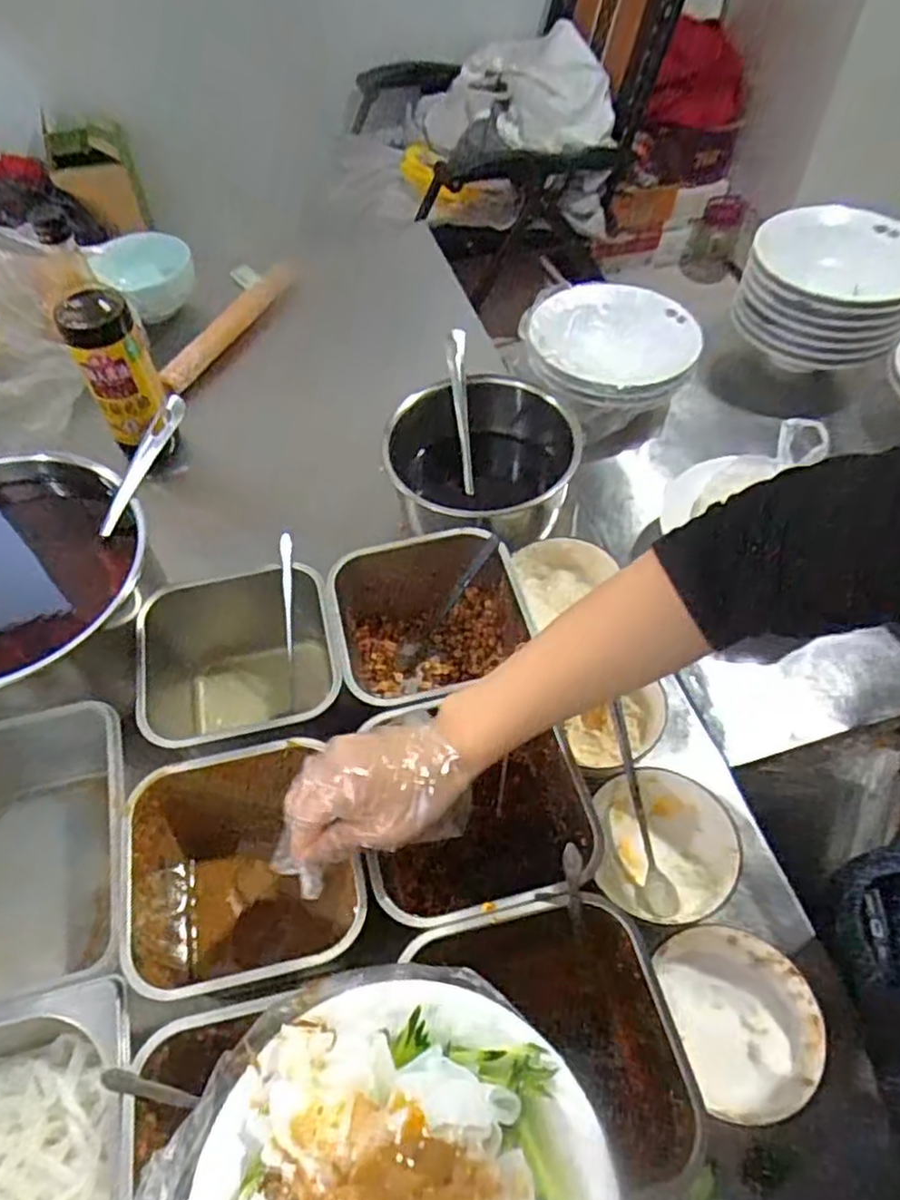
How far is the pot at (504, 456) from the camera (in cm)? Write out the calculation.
Opposite edges: (383, 455), (581, 455)
Real span ~ 20.7 cm
Span in the image = 581 - 383 = 198 px
Focal length ~ 730 px
Depth = focal length * real span / span in the image = 730 * 20.7 / 198 = 76.3 cm
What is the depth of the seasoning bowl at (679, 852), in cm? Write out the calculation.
Opposite edges: (663, 768), (663, 926)
Real span ~ 12.1 cm
Span in the image = 926 - 768 = 158 px
Depth = focal length * real span / span in the image = 730 * 12.1 / 158 = 55.9 cm
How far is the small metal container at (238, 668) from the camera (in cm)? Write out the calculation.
Opposite edges: (135, 686), (334, 644)
Real span ~ 17.8 cm
Span in the image = sqrt((334 - 135)**2 + (686 - 644)**2) = 203 px
Depth = focal length * real span / span in the image = 730 * 17.8 / 203 = 64.0 cm
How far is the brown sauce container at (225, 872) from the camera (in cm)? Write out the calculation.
Opposite edges: (250, 748), (248, 984)
Real span ~ 17.5 cm
Span in the image = sqrt((250 - 248)**2 + (984 - 748)**2) = 236 px
Depth = focal length * real span / span in the image = 730 * 17.5 / 236 = 54.1 cm
